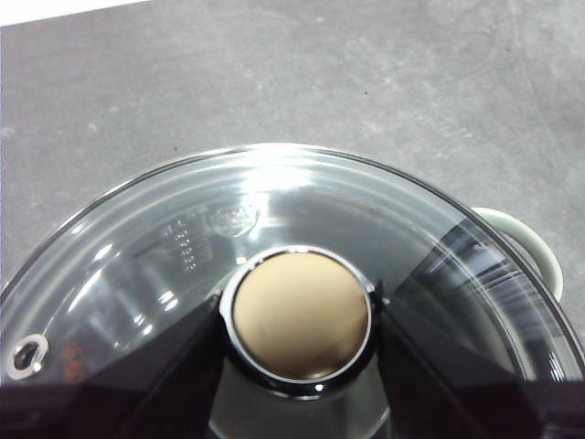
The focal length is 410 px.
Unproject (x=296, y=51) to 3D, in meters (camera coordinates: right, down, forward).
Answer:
(-0.003, -0.210, 0.520)

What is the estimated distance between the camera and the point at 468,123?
0.46 metres

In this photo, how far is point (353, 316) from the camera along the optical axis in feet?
0.39

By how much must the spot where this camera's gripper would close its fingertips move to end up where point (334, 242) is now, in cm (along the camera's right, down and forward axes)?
(1.8, -1.5, 7.8)

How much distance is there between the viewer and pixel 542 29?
1.913ft

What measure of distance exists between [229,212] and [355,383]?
0.12 metres

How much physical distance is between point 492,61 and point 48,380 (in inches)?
22.35

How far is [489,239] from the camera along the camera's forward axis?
0.660ft

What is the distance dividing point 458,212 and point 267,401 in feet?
0.45

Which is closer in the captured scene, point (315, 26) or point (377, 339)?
point (377, 339)

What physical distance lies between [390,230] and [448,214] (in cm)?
2.9

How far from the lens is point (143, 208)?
0.21m

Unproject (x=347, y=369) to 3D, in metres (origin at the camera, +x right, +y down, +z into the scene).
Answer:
(0.013, 0.040, 0.110)

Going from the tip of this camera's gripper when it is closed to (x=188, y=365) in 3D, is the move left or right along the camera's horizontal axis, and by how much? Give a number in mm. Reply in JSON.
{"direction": "left", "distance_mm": 28}

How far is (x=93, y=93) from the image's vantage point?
0.46 m

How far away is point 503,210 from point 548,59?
28.2 centimetres

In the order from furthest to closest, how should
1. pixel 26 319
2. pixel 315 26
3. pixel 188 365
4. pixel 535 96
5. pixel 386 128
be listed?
pixel 315 26 → pixel 535 96 → pixel 386 128 → pixel 26 319 → pixel 188 365

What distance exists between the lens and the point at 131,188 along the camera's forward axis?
0.692 ft

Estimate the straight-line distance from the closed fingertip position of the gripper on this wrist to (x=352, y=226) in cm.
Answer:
8.7

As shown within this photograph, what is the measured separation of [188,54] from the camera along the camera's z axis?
50.3cm

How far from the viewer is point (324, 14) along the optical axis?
0.58 m

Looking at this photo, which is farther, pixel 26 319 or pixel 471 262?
pixel 471 262

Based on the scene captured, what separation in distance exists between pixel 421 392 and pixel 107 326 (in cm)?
14.6

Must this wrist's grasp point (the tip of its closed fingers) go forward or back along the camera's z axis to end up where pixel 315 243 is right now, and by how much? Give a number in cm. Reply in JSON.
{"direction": "forward", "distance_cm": 7.6}

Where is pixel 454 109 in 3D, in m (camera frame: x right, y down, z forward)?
(0.176, -0.126, 0.472)

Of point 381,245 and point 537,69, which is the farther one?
point 537,69

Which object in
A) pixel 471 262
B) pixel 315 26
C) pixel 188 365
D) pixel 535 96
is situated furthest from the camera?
pixel 315 26
